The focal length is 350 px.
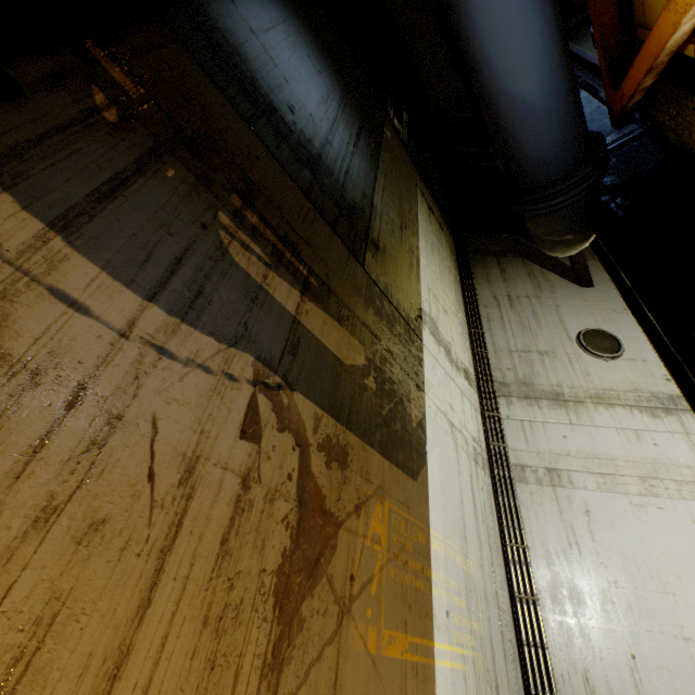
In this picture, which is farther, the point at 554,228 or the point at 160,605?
the point at 554,228

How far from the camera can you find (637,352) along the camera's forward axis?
680 centimetres

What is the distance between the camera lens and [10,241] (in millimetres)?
1359

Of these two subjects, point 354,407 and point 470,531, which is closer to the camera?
point 354,407

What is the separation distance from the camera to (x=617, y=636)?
400 cm

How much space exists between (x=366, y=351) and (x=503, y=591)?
3425mm

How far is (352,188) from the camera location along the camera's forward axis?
4.61m

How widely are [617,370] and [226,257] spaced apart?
7.31m

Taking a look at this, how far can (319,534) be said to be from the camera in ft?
7.01

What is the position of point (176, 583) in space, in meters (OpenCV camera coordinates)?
(-0.70, 0.97, 1.43)

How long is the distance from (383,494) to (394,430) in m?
0.66

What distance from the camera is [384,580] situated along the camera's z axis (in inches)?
97.9

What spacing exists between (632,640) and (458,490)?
2567 mm

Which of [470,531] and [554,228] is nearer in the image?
[554,228]

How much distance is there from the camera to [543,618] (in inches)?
163

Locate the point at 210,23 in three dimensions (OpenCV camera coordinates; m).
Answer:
(-1.23, -2.90, 3.11)

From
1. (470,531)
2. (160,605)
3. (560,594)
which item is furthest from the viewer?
(560,594)

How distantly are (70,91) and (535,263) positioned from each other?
946 cm

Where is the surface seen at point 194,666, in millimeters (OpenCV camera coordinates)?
(-607, 1267, 1382)

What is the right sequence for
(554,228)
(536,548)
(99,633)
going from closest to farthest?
(99,633) → (554,228) → (536,548)

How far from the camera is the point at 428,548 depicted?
311 centimetres

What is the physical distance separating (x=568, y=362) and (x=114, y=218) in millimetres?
7409

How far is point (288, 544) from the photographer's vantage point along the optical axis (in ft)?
6.32
